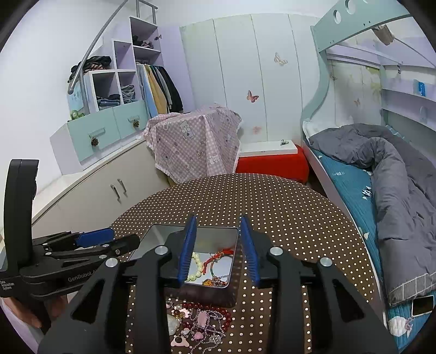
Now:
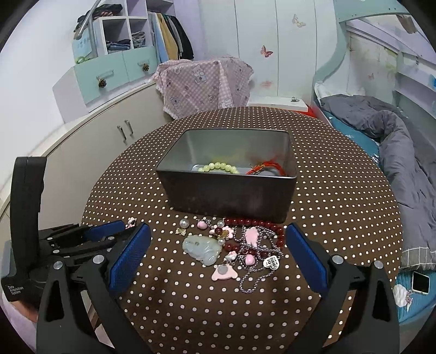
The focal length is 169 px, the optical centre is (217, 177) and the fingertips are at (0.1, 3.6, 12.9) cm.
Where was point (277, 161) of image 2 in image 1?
[233, 249]
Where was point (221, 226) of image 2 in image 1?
[179, 309]
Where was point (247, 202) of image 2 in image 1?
[203, 292]
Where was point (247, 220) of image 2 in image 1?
[200, 305]
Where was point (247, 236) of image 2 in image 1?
[199, 318]
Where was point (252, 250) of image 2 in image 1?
[201, 329]
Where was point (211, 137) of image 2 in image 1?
[174, 230]
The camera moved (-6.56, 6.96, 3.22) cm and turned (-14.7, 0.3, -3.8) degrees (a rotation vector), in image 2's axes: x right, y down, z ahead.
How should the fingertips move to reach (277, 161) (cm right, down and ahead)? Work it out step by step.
Same point in image 1: (233, 249)
Lens distortion: small
Corrected for the turn = (233, 249) rotated by (14.7, -0.3, 3.8) degrees = (228, 203)
Shift in x = 228 - 277 = -49 px
Pixels from centre = 228 - 217 = 11 px
Depth = (focal length * move right - pixels from centre * move ahead) / shift = (169 * (-6.56) - 11 * 3.22) / (-49) = (-1108.64 - 35.42) / (-49) = -1144.06 / (-49) = 23.3 cm
Right of the camera ≈ 8.6 cm
Down from the camera ≈ -2.4 cm
From the fingertips = (right, down, depth) - fingertips = (8.6, -2.4, 23.3) - (0.1, 3.6, 12.9) = (8.5, -6.0, 10.4) cm
Would closing now pinch that exact spot? no
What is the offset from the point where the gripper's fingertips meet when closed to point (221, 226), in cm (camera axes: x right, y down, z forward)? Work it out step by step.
Same point in image 1: (179, 309)
Lens distortion: too large to triangulate
Depth by eye ≈ 17.5 cm
Right of the camera ≈ 0.5 cm
Down from the camera ≈ 5.2 cm
From the fingertips = (right, down, depth) - fingertips = (0.5, 5.2, 17.5) - (0.1, 3.6, 12.9) = (0.4, 1.6, 4.6) cm
Would closing now pinch that exact spot? no
